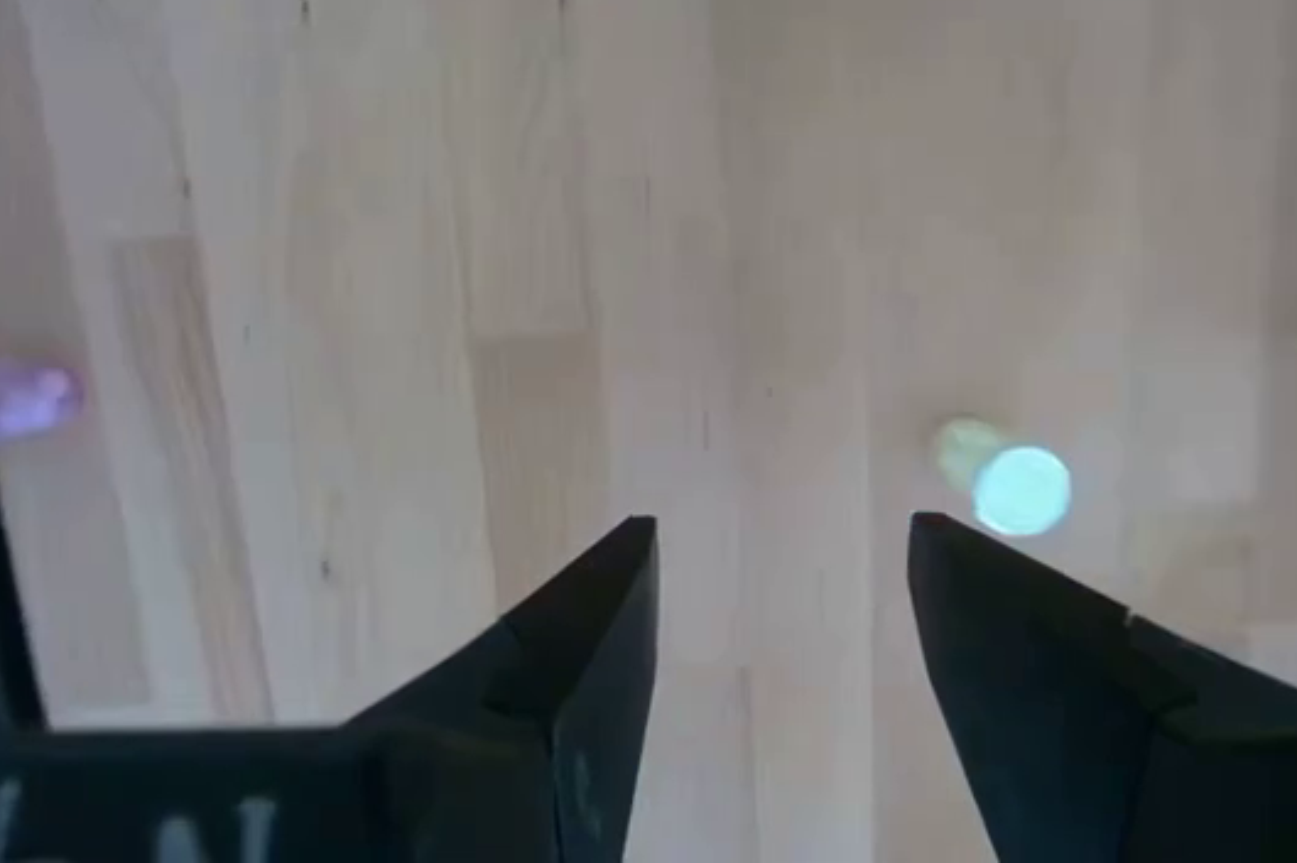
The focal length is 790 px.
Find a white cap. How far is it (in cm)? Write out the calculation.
Location: (1023, 479)
Endpoints: (974, 491), (1070, 491)
Span in the image = 1070 - 974 = 96 px
Actual span: about 2.6 cm
Depth = focal length * actual span / span in the image = 790 * 2.6 / 96 = 21.4 cm
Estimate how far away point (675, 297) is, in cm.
28.0
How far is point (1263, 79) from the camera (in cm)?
26.2
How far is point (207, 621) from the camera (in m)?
0.309
